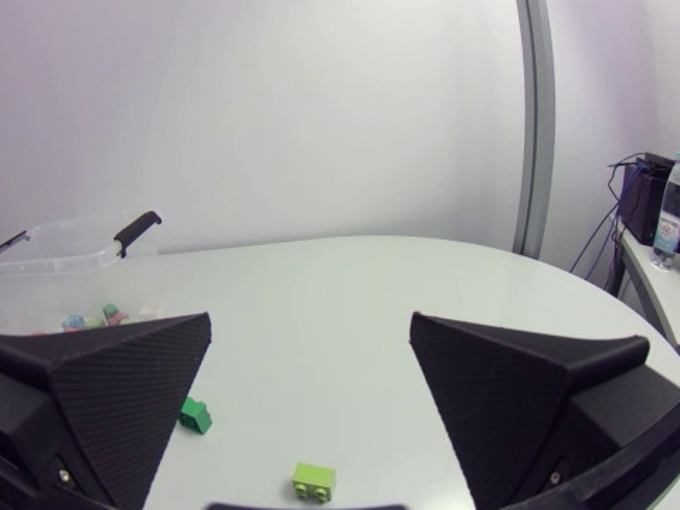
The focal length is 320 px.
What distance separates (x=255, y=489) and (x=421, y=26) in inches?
35.35

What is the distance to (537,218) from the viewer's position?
59.7cm

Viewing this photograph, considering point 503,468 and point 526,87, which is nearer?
point 503,468

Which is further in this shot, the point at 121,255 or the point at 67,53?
the point at 67,53

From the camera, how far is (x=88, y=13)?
41.2 centimetres

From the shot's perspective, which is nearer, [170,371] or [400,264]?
[170,371]

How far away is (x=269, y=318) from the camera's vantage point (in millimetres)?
471

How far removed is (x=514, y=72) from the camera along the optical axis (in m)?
0.709

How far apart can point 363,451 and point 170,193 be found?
663 mm

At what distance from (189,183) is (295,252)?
0.965 ft

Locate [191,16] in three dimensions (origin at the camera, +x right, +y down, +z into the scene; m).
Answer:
(-0.313, -0.519, 0.503)

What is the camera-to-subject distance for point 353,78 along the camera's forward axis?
0.648m

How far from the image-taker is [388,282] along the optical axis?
562mm

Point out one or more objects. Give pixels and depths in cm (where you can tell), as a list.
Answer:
- clear container [60,269]
- lime brick [315,483]: 20.5 cm

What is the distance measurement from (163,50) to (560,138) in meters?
1.118

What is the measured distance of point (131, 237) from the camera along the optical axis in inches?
12.07

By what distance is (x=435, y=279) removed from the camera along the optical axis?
0.562 metres

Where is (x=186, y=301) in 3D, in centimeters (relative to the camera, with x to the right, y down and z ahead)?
(-26.6, 8.3, 51.3)
